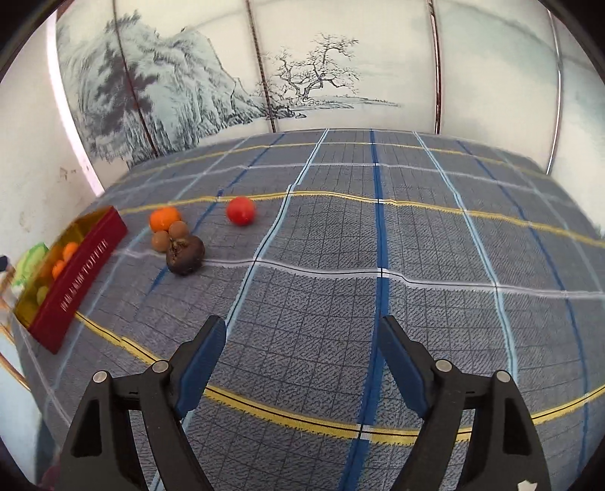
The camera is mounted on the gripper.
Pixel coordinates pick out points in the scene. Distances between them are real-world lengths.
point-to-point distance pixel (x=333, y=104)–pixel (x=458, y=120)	36.7 cm
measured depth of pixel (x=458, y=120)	46.1 cm
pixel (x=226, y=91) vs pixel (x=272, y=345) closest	pixel (x=272, y=345)
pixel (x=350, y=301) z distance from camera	15.9 cm
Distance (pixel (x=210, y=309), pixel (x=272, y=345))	6.1 cm
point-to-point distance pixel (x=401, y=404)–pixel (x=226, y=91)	80.2 cm
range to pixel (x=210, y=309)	17.0 cm
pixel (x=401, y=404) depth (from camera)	10.2 cm
